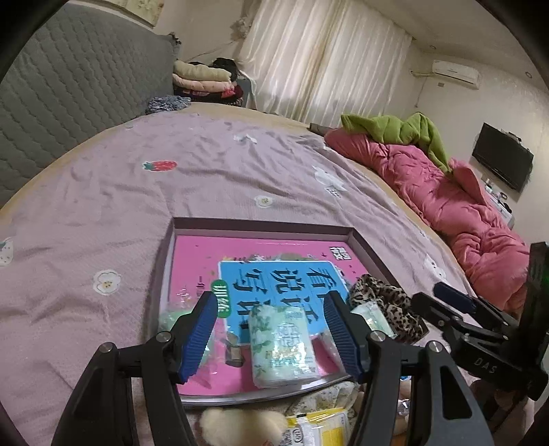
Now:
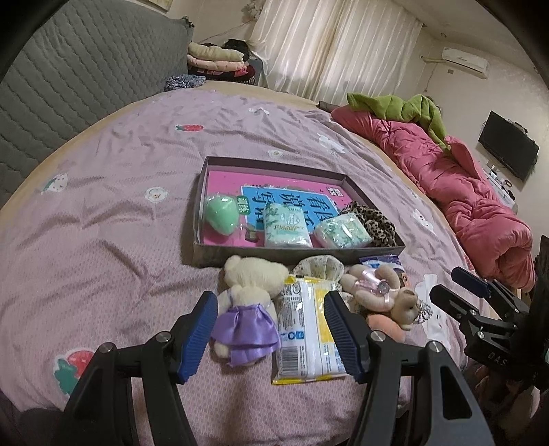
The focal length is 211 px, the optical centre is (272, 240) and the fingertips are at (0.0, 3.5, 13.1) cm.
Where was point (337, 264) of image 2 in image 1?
[351, 389]
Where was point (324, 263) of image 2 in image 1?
[334, 397]
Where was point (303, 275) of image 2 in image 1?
[306, 412]
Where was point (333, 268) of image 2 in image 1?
[346, 395]
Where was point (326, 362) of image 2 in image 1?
out of view
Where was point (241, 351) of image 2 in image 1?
out of view
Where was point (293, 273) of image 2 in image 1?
[294, 414]
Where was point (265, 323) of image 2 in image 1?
out of view
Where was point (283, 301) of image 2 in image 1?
out of view
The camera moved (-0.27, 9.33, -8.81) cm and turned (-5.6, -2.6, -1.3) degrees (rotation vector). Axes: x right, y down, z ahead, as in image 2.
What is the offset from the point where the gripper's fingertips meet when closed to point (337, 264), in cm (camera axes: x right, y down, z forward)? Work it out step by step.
Same point in image 1: (351, 389)
Lens distortion: too large to triangulate
Estimated depth ≈ 24.4 cm
Right of the camera ≈ 7.8 cm
Down from the camera ≈ 2.9 cm
Offset = (right, down, depth) - fingertips = (7.8, 2.9, 24.4) - (0.0, 3.5, 13.1) = (7.8, -0.6, 11.3) cm
Between the fingers? no
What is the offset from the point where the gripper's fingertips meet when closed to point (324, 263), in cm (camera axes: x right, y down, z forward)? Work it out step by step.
Same point in image 1: (334, 397)
Lens distortion: too large to triangulate
Estimated depth ≈ 23.5 cm
Right of the camera ≈ 5.9 cm
Down from the camera ≈ 2.7 cm
Offset = (right, down, depth) - fingertips = (5.9, 2.7, 23.5) - (0.0, 3.5, 13.1) = (5.9, -0.8, 10.4) cm
Between the fingers? no
